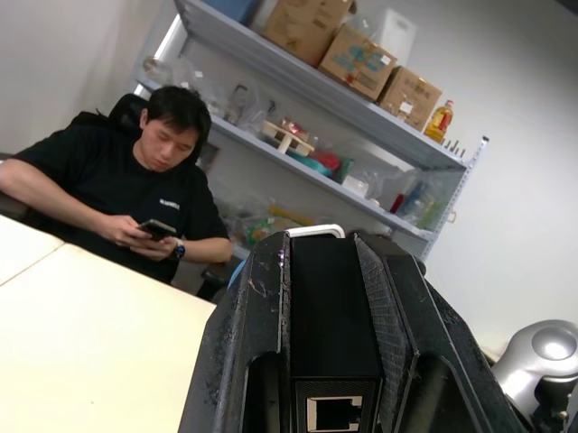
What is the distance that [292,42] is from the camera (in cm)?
139.2

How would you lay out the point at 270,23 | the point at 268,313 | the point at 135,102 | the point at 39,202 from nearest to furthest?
the point at 268,313 < the point at 39,202 < the point at 135,102 < the point at 270,23

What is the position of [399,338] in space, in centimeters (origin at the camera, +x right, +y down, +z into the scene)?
(1.9, 2.1, 6.1)

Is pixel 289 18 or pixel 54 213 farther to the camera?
pixel 289 18

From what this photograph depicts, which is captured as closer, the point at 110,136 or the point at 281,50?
the point at 110,136

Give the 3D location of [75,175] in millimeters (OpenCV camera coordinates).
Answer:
(-568, -111, 938)

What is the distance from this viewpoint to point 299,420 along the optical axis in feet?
0.228

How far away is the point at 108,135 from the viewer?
1.021m

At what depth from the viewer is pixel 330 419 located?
0.229ft

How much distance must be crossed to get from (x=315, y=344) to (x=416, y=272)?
0.025 m

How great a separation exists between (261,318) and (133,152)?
3.604ft

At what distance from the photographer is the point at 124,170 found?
1015 millimetres

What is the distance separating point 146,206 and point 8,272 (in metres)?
0.582

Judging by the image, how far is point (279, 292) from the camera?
68 millimetres

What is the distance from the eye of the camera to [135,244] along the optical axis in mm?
888

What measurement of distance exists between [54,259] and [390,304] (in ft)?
2.060

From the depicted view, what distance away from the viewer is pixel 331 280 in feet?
0.285
